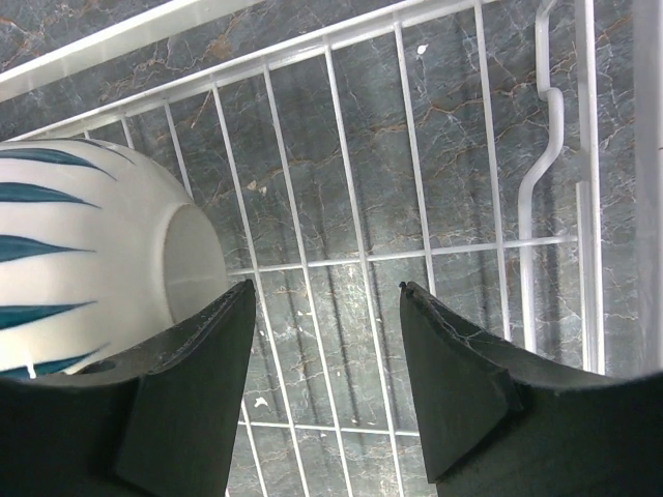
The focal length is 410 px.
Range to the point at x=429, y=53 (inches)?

About 7.1 in

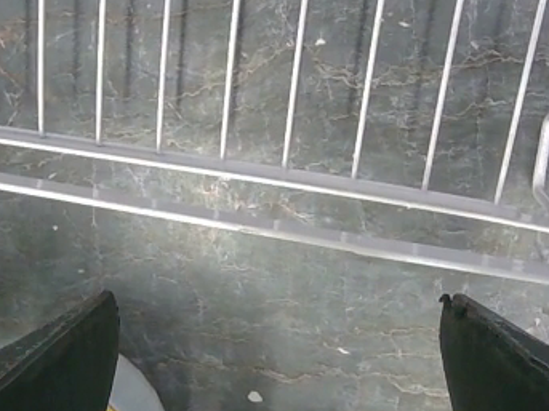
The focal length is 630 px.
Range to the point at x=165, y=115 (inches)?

About 11.7 in

